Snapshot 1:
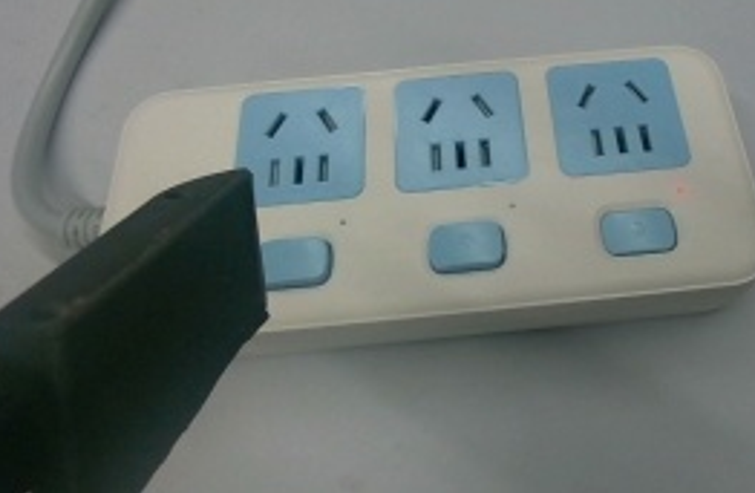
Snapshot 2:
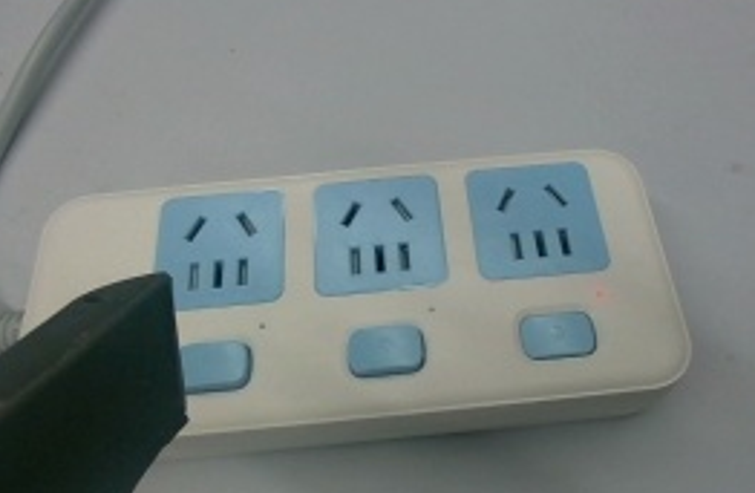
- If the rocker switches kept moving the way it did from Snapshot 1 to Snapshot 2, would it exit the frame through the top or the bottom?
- the bottom
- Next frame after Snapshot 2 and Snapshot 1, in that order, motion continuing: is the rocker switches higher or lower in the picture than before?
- higher
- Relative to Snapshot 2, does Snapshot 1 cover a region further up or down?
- down
